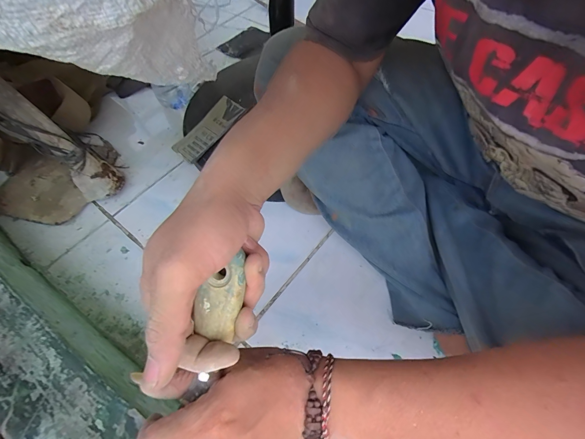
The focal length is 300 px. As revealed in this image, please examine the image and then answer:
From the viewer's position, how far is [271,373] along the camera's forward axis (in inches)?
7.80

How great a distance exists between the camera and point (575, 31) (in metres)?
0.167

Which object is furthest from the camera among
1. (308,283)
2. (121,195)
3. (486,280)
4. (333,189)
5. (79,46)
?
(121,195)

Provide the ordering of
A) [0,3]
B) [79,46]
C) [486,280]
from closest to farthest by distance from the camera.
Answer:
[0,3] → [79,46] → [486,280]

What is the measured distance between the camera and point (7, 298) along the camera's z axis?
301 mm

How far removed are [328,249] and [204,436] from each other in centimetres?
30.4

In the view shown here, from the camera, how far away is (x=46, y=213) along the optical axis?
1.628ft

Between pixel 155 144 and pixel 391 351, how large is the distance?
1.774ft

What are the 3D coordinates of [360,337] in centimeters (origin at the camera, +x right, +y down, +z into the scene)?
(8.5, 14.7, 37.3)

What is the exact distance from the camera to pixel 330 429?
7.57 inches

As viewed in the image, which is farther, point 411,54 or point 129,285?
point 129,285

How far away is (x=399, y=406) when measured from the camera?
0.176 meters

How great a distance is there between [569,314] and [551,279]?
49mm

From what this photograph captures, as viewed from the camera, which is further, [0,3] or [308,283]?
[308,283]

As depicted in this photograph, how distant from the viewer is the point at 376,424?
18.0cm

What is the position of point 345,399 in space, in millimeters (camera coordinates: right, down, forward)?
(33, 113, 188)

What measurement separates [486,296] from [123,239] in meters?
0.486

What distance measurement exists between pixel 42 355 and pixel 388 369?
30.1 centimetres

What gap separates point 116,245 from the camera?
464 mm

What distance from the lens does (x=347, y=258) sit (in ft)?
1.425

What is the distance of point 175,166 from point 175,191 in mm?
54

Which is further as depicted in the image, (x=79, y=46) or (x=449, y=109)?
(x=449, y=109)

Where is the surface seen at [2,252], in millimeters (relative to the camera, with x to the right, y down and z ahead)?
(-384, 43, 397)
